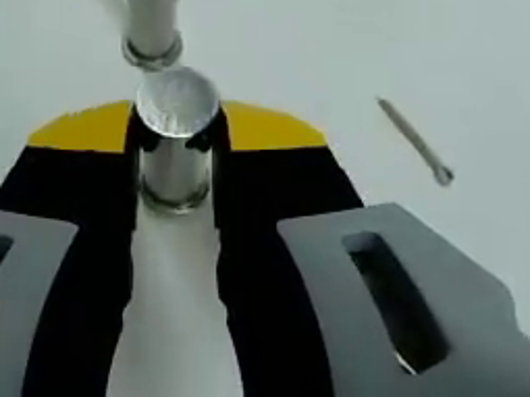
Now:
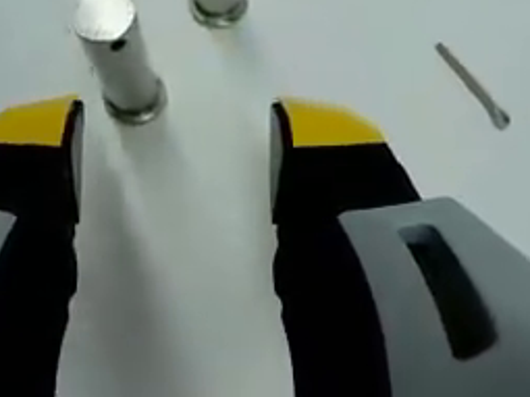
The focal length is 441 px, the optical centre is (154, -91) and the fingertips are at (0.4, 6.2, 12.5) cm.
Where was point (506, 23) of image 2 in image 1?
[452, 79]
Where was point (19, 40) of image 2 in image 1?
out of view
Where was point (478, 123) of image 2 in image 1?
[421, 178]
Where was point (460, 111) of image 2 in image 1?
[403, 165]
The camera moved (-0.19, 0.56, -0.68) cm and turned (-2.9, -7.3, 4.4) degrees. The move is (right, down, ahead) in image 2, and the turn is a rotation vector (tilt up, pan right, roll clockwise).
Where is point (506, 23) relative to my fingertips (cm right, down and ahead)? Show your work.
In image 1: (452, 79)
Lens distortion: too large to triangulate
Depth by eye ~ 16.1 cm
Right of the camera ~ 17.4 cm
Down from the camera ~ 5.7 cm
From the fingertips = (right, down, depth) - fingertips = (17.4, 5.7, 16.1) - (0.4, 6.2, 12.5) = (17.0, -0.5, 3.6) cm
Between the fingers? no
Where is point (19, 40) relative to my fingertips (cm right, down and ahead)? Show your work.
In image 1: out of view, so can't triangulate
Depth by eye ~ 19.4 cm
Right of the camera ~ -6.3 cm
Down from the camera ~ 6.2 cm
From the fingertips = (right, down, depth) - fingertips = (-6.3, 6.2, 19.4) - (0.4, 6.2, 12.5) = (-6.7, 0.0, 6.9) cm
Between the fingers? no
